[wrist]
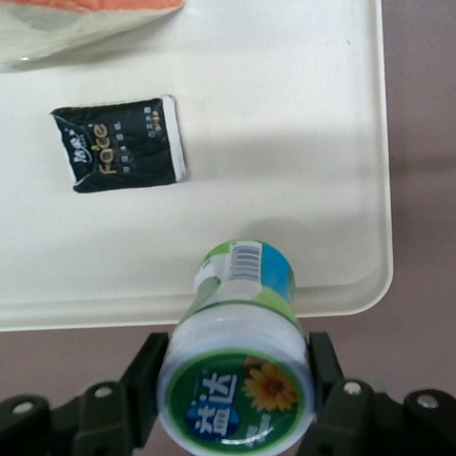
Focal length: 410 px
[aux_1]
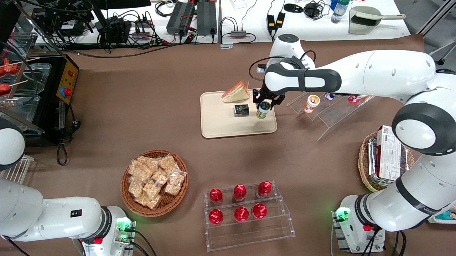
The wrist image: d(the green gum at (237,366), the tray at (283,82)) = 18.2 centimetres
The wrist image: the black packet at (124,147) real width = 7.2 centimetres
